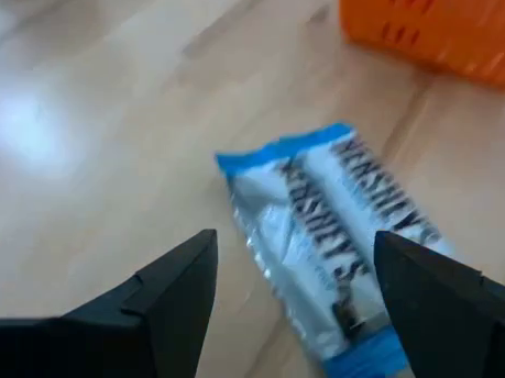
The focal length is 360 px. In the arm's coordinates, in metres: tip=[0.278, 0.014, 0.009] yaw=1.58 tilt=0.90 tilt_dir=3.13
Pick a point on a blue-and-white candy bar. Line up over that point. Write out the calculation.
Blue-and-white candy bar: at (342, 241)
Where the gripper would land: (295, 257)
Error right in the picture ≈ 0.016 m
Error up in the picture ≈ 0.006 m
Picture right, in the arm's axes = (cos(yaw), sin(yaw)) = (cos(1.58), sin(1.58)) = (-0.009, 1.000)
Picture up, in the arm's axes = (-sin(yaw), cos(yaw)) = (-1.000, -0.009)
Move = error right × picture right + error up × picture up = 0.016 × (-0.009, 1.000) + 0.006 × (-1.000, -0.009) = (-0.006, 0.016) m
Target = tip + move = (0.278, 0.014) + (-0.006, 0.016) = (0.272, 0.030) m
Length of the move = √((-0.006)² + 0.016²) = 0.017 m
Lined up already (within 0.02 m)? 0.017 < 0.02, so yes
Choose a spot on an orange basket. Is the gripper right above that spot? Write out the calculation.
Orange basket: at (460, 26)
Where the gripper would land: (295, 257)
Error right in the picture ≈ 0.070 m
Error up in the picture ≈ 0.089 m
Picture right, in the arm's axes = (cos(yaw), sin(yaw)) = (cos(1.58), sin(1.58)) = (-0.009, 1.000)
Picture up, in the arm's axes = (-sin(yaw), cos(yaw)) = (-1.000, -0.009)
Move = error right × picture right + error up × picture up = 0.070 × (-0.009, 1.000) + 0.089 × (-1.000, -0.009) = (-0.090, 0.069) m
Target = tip + move = (0.278, 0.014) + (-0.090, 0.069) = (0.188, 0.083) m
Length of the move = √((-0.090)² + 0.069²) = 0.113 m
Lined up (within 0.02 m)? 0.113 ≥ 0.02, so no
